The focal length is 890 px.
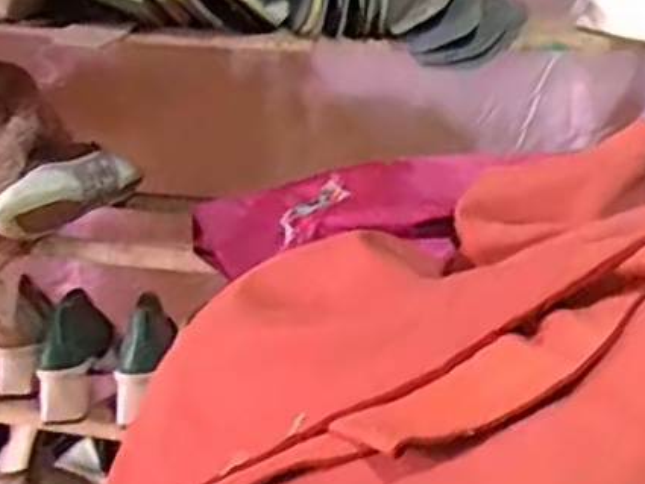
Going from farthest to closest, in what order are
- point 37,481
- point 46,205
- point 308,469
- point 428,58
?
point 37,481 > point 46,205 > point 428,58 > point 308,469

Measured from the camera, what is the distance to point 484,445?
1.586ft

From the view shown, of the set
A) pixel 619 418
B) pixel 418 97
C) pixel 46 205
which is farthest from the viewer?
pixel 418 97

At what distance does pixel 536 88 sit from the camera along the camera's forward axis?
1238 millimetres

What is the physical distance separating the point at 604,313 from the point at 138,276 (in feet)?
3.060

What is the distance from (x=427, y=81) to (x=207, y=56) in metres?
0.325

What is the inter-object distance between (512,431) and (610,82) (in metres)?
0.849

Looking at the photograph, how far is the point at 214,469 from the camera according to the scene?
1.930 feet

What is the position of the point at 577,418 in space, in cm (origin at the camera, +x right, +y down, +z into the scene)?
(13.6, 9.4, 47.3)

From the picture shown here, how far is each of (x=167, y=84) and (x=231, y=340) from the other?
2.194ft

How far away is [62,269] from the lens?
1.320 meters

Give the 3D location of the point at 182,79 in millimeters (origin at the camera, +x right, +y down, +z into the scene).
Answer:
(-192, -223, 1230)

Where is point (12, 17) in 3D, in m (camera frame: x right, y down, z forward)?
(-0.312, -0.227, 0.908)

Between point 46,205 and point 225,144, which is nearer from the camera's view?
point 46,205

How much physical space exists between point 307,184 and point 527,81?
1.760 feet

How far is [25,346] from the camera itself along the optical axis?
105.0 cm

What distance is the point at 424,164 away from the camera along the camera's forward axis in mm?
739

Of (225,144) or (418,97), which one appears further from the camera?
(225,144)

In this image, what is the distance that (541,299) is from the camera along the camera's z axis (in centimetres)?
50.4

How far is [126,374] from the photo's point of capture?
3.224ft

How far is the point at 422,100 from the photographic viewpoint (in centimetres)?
131.2

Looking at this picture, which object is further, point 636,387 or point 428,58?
point 428,58

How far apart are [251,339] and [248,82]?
2.328 ft
